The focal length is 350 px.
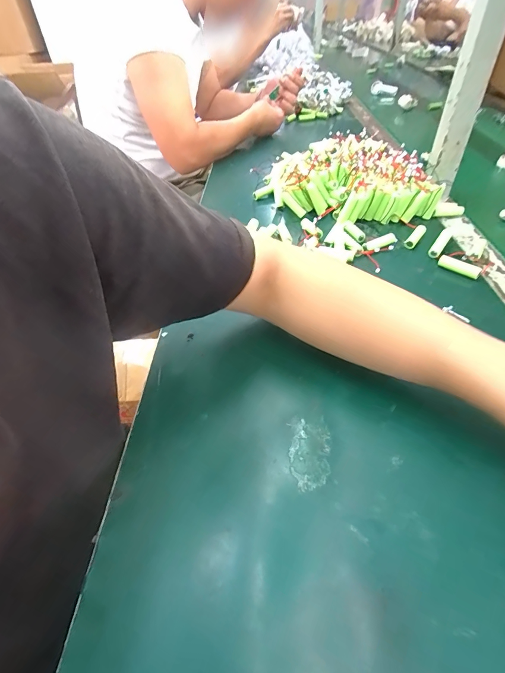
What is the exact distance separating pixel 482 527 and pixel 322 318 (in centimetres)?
19.0

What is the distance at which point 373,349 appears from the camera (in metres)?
0.29

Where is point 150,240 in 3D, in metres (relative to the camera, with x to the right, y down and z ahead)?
(-0.067, -0.063, 0.230)

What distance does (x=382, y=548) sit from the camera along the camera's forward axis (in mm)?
239

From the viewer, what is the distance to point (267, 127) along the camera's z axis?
91.0 centimetres

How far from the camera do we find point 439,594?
22.1 centimetres

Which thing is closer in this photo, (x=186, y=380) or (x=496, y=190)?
(x=186, y=380)

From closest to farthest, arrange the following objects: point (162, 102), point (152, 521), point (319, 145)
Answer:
point (152, 521)
point (162, 102)
point (319, 145)

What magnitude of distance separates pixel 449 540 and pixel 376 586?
6.2 centimetres

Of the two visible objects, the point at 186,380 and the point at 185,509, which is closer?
the point at 185,509

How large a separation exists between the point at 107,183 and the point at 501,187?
860 millimetres

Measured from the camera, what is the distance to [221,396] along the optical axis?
34.4 cm

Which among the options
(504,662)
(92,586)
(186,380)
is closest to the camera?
(504,662)

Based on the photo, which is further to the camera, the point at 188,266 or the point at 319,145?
the point at 319,145

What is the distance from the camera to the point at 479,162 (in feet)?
2.73

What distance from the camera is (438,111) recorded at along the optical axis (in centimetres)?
112.8

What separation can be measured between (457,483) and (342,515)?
0.09m

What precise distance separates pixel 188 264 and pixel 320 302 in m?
0.12

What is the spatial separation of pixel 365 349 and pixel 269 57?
185.0 centimetres

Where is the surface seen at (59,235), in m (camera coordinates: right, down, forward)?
(-0.104, -0.055, 0.190)

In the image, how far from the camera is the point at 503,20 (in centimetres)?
46.3

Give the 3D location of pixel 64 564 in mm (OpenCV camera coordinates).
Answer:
(-159, 193, 298)

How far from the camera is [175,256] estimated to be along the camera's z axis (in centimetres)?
24.5
